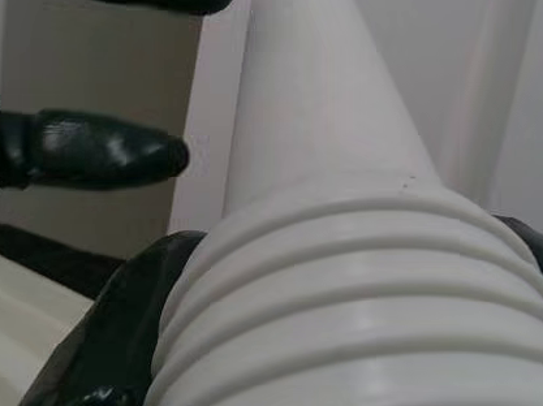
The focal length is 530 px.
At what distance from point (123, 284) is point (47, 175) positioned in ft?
0.33

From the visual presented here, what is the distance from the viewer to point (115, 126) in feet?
0.53

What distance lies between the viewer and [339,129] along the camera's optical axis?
0.07 meters

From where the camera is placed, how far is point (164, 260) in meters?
0.08

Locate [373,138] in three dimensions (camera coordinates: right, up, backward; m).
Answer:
(0.014, 0.009, -0.073)

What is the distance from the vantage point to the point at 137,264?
0.08 metres

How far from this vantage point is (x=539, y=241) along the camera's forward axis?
0.241 feet

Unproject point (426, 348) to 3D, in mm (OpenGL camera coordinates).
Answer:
(16, -15, -53)

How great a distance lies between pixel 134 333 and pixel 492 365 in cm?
4.2

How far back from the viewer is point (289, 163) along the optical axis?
2.82 inches

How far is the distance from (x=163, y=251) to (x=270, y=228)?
0.078ft

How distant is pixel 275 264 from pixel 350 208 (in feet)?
0.04

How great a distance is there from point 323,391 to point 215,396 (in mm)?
12

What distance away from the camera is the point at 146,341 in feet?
0.21

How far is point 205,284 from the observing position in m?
0.06

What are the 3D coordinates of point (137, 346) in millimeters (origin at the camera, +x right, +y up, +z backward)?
(-16, -17, -65)

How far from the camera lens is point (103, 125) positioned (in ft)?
0.53
